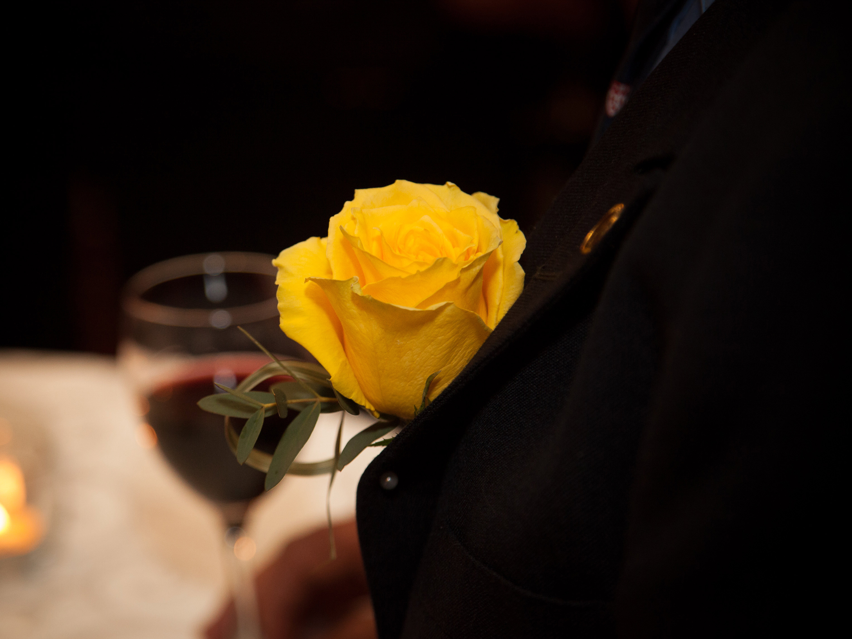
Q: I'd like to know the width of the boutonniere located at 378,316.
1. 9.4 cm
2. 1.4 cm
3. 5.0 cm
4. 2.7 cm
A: 3
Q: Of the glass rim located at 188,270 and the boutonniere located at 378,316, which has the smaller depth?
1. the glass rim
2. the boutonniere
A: 2
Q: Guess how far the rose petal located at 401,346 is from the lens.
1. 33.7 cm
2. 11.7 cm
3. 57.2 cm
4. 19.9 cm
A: 4
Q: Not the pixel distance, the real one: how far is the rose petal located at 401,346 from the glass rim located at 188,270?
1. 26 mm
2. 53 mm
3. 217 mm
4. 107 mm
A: 3
